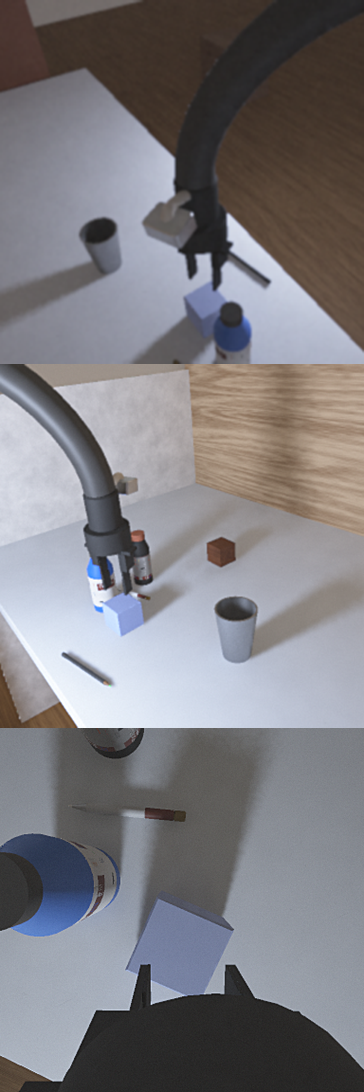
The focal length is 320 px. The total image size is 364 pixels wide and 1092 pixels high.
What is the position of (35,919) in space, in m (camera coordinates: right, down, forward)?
(-0.063, 0.004, 0.135)

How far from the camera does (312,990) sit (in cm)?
25.7

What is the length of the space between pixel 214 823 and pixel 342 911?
117mm

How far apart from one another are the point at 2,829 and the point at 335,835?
0.250 m

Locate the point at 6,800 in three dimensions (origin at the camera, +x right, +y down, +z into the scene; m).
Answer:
(-0.133, -0.083, 0.235)

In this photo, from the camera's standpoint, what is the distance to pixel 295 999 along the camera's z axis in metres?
0.257

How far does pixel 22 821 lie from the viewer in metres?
0.237

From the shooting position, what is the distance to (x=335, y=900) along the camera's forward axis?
0.813 feet

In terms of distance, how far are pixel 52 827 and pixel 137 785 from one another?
0.071 m

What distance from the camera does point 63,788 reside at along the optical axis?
0.234 m

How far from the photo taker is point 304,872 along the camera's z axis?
245 millimetres

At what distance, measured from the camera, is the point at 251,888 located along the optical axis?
0.806ft

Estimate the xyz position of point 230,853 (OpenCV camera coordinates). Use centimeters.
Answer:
(3.6, -4.2, 24.2)

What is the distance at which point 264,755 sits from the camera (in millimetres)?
234

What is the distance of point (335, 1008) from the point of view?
10.19 inches
